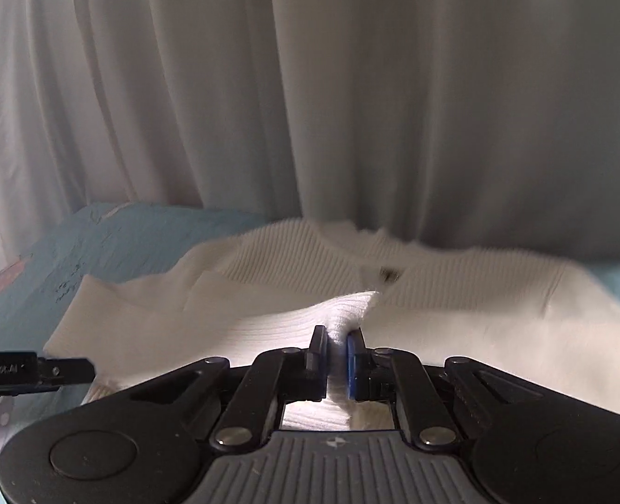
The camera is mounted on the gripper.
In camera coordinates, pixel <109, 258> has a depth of 0.41 m.
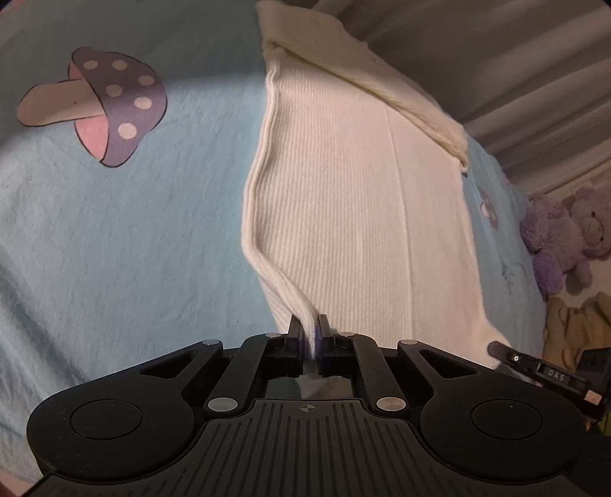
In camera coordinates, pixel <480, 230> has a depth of 0.43 m.
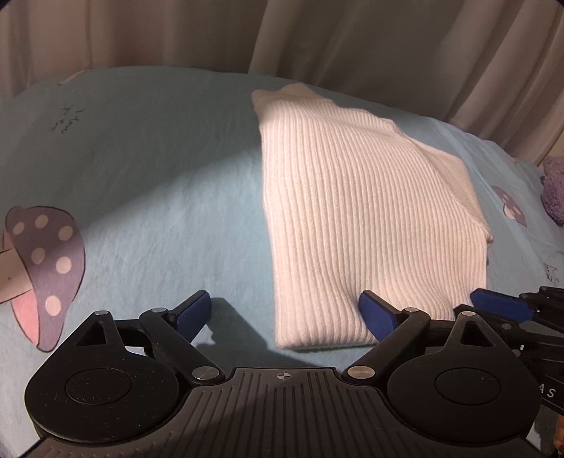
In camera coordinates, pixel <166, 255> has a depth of 0.16 m.
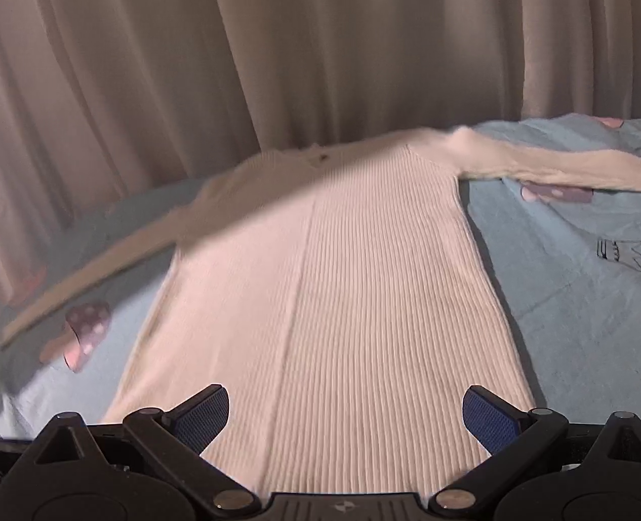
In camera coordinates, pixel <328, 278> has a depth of 0.34 m.
